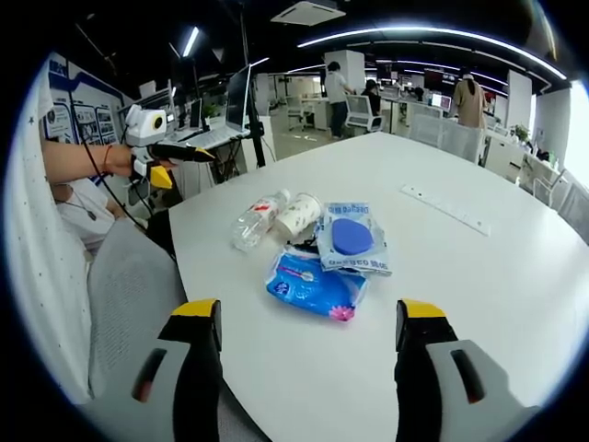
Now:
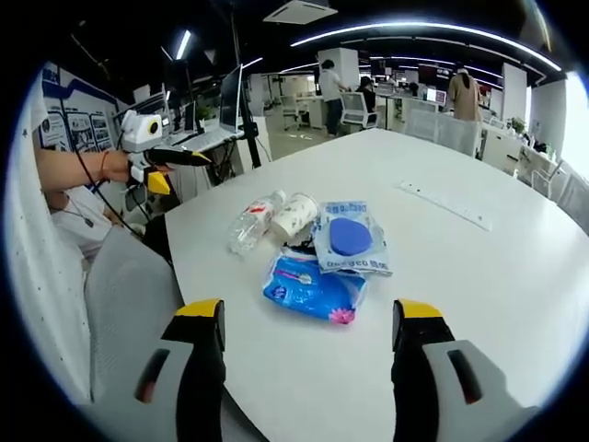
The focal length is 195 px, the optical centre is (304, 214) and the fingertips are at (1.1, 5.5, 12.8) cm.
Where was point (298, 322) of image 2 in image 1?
[300, 318]
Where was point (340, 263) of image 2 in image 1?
[342, 261]
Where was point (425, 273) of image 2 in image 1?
[424, 275]
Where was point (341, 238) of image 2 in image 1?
[343, 238]
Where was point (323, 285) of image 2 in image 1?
[324, 283]
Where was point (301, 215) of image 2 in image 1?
[305, 214]
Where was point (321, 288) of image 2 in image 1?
[323, 286]
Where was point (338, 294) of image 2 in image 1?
[338, 291]
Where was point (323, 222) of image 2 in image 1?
[326, 222]
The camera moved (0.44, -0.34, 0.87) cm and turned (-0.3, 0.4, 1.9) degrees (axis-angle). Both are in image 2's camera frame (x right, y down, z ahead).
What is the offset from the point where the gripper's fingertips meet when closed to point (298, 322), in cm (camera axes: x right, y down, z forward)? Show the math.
Same point in image 1: (300, 318)
Lens distortion: too large to triangulate
Depth by eye ≈ 24.2 cm
Right of the camera ≈ -0.8 cm
Down from the camera ≈ 15.2 cm
Offset = (right, down, depth) − fingertips = (-0.8, 15.2, 24.2) − (1.1, 5.5, 12.8) = (-1.9, 9.7, 11.4) cm
If I closed now, would that point be between the fingertips? no
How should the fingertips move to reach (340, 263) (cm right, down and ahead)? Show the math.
Same point in image 1: (342, 261)
Lens distortion: small
Without the rotation = (342, 261) rotated by (0.3, -0.4, -1.9) degrees = (342, 259)
Parallax in y = 259 − 263 = -4 px, too small to triangulate
Depth by eye ≈ 25.8 cm
Right of the camera ≈ 5.0 cm
Down from the camera ≈ 6.7 cm
Offset = (right, down, depth) − fingertips = (5.0, 6.7, 25.8) − (1.1, 5.5, 12.8) = (3.9, 1.2, 13.0) cm
If I closed now, would that point be between the fingertips? no
